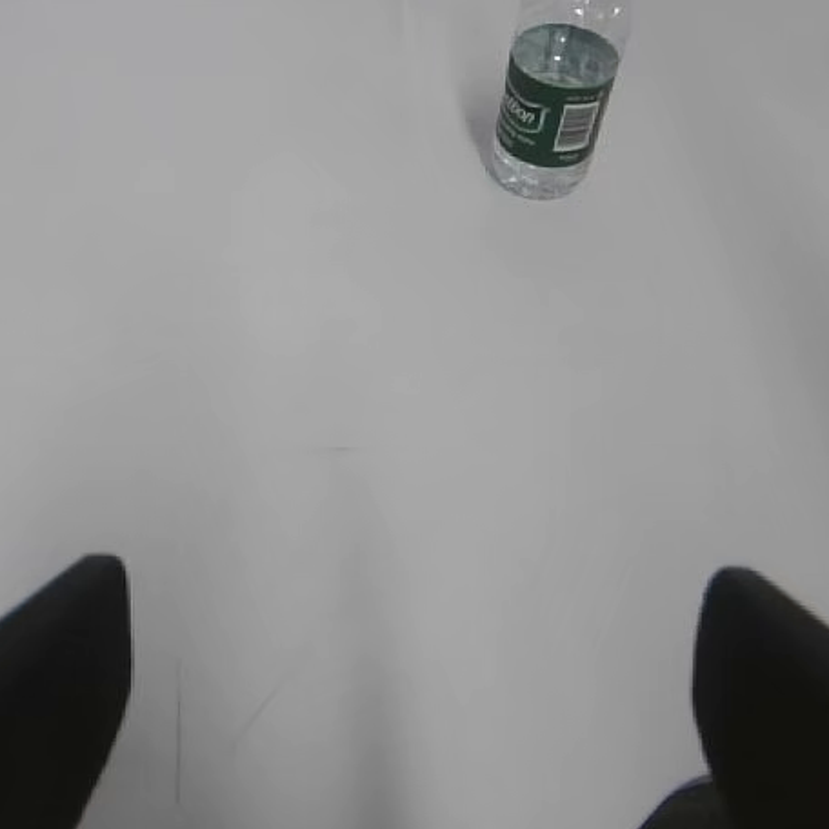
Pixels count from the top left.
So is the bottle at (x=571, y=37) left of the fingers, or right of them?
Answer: right
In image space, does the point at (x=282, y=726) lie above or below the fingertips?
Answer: below
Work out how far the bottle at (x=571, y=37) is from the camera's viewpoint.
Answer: roughly 17.3 inches
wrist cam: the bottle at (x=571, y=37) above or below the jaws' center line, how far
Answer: up: 2.6 inches
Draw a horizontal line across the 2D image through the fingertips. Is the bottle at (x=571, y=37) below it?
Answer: no
